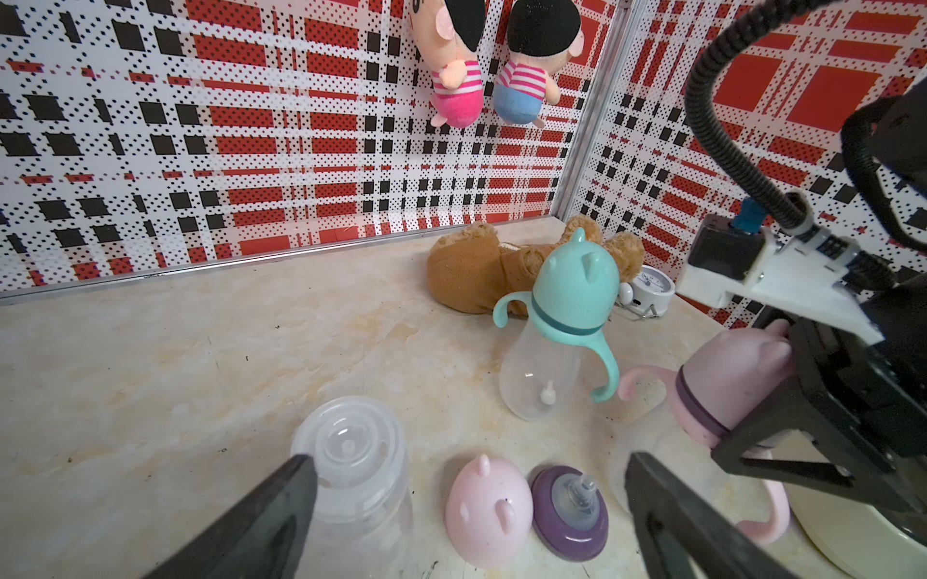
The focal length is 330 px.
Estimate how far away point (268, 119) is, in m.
0.435
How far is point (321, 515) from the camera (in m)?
0.136
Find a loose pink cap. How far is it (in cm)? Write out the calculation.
Location: (488, 512)
Edge pixels: (448, 494), (529, 530)
Apparent size = sqrt((529 - 448)**2 + (530 - 494)**2) = 89 px
Physical size ~ 6.2 cm
Distance from the camera = focal length * physical size / apparent size = 330 * 6.2 / 89 = 23.0 cm
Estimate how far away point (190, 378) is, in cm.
31.1
